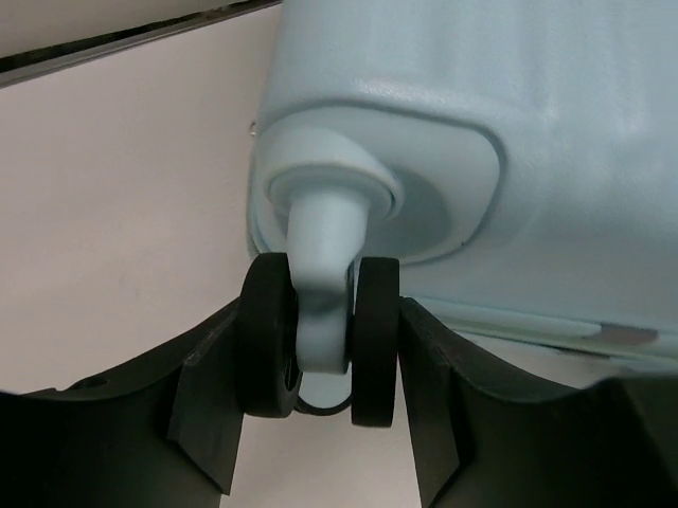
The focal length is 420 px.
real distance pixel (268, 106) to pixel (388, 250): 2.9 in.
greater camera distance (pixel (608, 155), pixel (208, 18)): Pixel (208, 18).
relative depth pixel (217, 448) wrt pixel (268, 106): -0.8 in.
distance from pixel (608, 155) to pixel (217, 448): 5.7 in.
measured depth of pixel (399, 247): 6.5 in.
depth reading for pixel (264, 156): 4.9 in.
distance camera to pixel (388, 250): 6.6 in.
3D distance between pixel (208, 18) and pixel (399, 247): 15.8 in.
